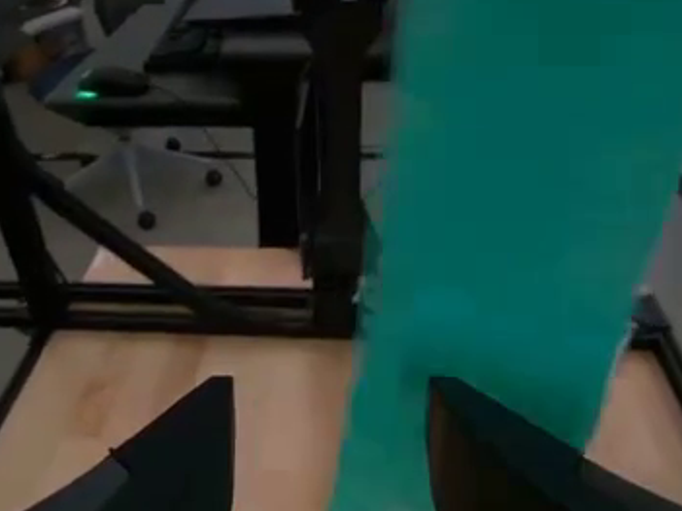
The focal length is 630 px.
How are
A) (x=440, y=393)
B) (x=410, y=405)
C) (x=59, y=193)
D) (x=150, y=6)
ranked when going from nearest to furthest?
(x=440, y=393) → (x=410, y=405) → (x=59, y=193) → (x=150, y=6)

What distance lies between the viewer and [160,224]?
233.2cm

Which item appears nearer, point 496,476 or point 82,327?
point 496,476

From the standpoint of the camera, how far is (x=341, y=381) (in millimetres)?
706

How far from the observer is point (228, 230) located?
231.8 centimetres

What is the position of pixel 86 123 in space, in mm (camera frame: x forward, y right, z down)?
(1065, -445, -232)

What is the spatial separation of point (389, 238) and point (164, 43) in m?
1.166

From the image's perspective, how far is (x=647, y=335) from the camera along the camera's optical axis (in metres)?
0.762

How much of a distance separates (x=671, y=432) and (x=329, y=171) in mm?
437

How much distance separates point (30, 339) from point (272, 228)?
49.9 centimetres

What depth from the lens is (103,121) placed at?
3.492ft

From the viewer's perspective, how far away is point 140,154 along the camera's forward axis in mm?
2702

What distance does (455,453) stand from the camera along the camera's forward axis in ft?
0.285

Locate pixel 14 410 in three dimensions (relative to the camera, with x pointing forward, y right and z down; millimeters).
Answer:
(653, -365, 173)

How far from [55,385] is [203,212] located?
175.9 centimetres

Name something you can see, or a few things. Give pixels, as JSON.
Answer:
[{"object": "ribbon", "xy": [510, 234]}]

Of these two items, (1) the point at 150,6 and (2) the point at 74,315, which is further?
(1) the point at 150,6

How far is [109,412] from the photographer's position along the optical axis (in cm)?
65.7
